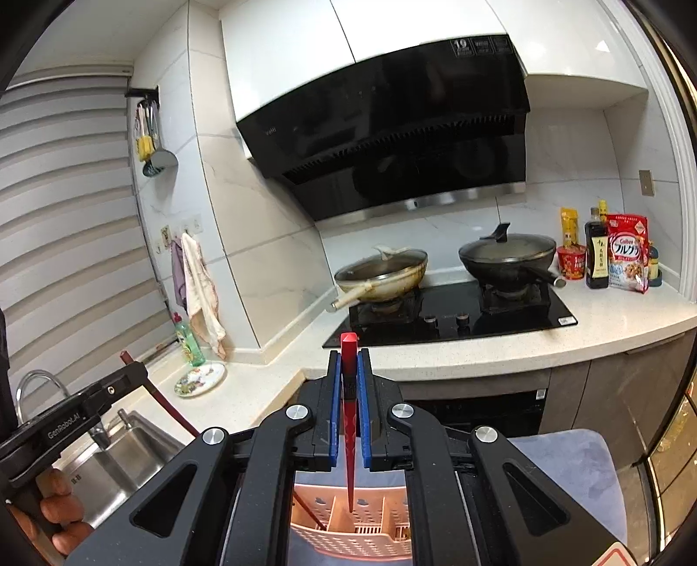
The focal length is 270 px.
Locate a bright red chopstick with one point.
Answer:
[350,418]

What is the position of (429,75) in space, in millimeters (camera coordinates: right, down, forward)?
(211, -575, 521)

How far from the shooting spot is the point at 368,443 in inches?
2.70

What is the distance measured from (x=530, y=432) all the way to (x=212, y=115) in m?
1.393

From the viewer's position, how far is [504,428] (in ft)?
1.981

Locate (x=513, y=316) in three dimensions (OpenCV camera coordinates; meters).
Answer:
(0.465, 0.069, 0.668)

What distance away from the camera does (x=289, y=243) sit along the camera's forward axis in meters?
1.017

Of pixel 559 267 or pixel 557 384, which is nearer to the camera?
pixel 557 384

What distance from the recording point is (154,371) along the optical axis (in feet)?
2.671

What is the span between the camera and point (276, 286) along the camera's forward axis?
92.1 centimetres

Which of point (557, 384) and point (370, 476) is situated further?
point (557, 384)

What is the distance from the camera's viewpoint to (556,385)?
50.8 centimetres

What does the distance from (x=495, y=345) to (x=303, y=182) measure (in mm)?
868

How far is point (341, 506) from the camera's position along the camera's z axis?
27.4cm

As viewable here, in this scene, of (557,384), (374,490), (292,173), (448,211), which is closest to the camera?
(374,490)

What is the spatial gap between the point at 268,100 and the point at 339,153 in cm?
31.2

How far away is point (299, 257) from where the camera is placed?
3.520 ft

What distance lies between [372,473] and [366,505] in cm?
15.6
